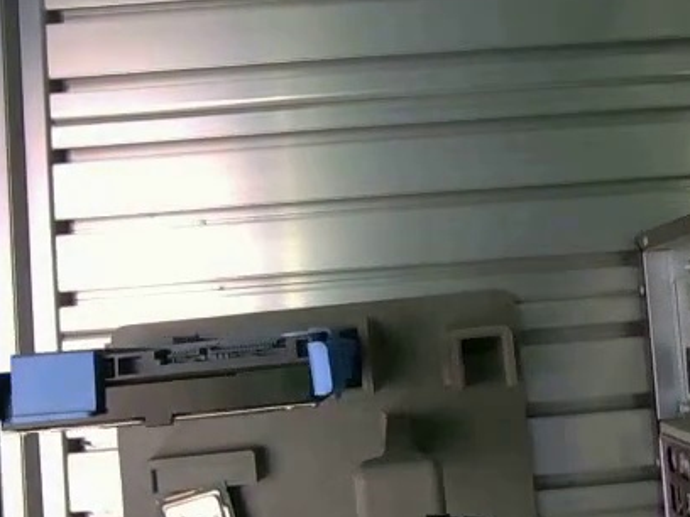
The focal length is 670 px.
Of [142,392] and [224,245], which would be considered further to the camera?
[224,245]

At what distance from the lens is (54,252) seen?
0.386 meters

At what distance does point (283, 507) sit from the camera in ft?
1.149

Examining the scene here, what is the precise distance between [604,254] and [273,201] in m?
0.185

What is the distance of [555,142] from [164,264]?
226 millimetres

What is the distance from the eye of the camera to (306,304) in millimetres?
368

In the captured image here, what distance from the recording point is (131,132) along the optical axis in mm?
386

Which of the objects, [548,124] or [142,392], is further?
[548,124]

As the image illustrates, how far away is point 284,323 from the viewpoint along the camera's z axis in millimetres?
365

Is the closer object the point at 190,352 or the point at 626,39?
the point at 190,352

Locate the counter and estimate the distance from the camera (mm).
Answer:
[384,81], 378 mm

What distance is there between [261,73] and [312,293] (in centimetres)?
12.6

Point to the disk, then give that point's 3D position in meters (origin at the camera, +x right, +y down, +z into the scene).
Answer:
(205,365), at (-0.043, 0.034, 0.214)

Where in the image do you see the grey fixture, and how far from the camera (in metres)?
(416, 455), 0.222 metres

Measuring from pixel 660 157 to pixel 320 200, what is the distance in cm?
19.1

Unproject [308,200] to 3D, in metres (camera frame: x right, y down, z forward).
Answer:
(-0.019, -0.032, 0.374)

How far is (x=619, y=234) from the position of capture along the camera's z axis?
358mm

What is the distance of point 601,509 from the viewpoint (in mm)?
344

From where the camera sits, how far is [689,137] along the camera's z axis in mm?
360

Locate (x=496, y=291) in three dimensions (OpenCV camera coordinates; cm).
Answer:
(8.2, 1.8, 35.6)
